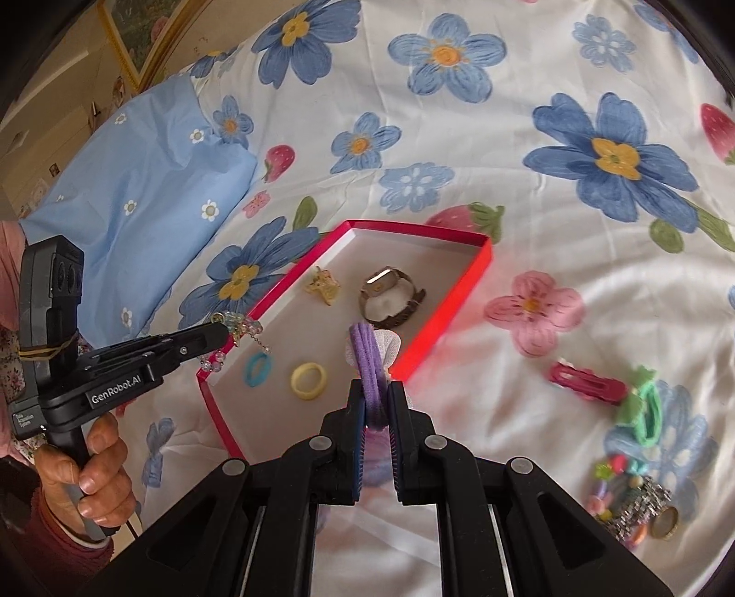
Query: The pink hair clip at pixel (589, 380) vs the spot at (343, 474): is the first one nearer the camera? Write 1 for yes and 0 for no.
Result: 0
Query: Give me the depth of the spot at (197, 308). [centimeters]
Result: ~42.5 centimeters.
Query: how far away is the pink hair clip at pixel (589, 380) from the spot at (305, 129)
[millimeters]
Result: ~624 millimeters.
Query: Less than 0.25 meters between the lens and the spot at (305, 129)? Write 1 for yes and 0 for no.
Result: 0
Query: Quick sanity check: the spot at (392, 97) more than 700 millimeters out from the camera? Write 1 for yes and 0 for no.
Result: 0
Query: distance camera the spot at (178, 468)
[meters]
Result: ~0.195 meters.
